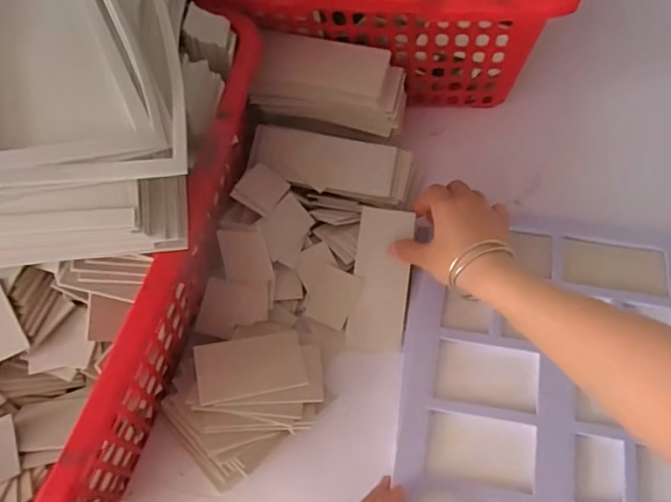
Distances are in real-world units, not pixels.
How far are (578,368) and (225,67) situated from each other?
358 millimetres

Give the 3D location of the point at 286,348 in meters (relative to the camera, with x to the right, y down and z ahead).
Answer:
(-0.042, 0.087, 0.470)

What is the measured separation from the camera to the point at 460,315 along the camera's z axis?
481 millimetres

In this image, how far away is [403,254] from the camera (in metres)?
0.488

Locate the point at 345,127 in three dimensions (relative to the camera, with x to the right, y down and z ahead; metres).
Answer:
(0.013, -0.131, 0.570)

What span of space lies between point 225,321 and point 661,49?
2.344 ft

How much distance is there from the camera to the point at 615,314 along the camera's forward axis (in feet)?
1.053

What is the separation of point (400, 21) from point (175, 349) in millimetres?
364

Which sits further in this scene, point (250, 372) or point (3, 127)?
point (250, 372)

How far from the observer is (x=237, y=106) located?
441 mm

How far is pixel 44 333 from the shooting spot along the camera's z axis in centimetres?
39.8

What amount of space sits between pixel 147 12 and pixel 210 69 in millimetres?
75

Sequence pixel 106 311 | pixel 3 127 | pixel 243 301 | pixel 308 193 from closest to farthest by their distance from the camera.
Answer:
pixel 3 127 < pixel 106 311 < pixel 243 301 < pixel 308 193

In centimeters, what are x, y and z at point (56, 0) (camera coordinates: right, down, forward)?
(-17.7, -16.0, 36.3)

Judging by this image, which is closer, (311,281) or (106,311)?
(106,311)

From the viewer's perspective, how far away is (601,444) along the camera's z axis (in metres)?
0.412

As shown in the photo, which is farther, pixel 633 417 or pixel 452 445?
pixel 452 445

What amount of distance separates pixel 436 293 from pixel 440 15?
0.826 ft

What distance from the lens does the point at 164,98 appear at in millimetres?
345

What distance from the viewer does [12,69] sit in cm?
34.1

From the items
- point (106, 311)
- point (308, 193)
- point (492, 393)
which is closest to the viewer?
point (106, 311)

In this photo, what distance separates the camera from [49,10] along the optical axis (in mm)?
360

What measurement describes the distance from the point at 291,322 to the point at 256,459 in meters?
0.128
